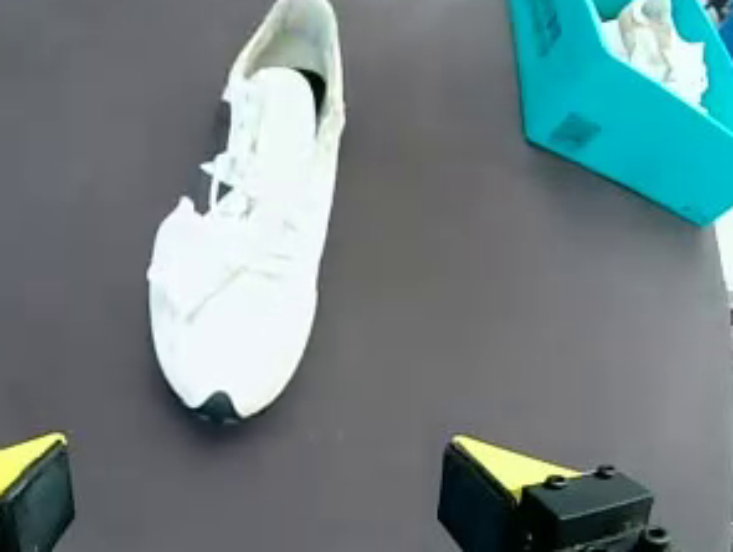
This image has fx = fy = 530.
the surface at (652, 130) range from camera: 463 mm
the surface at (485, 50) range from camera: 559 mm
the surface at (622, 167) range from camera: 518 mm
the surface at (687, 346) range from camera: 488 mm
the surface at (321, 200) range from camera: 318 mm
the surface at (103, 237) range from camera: 333 mm
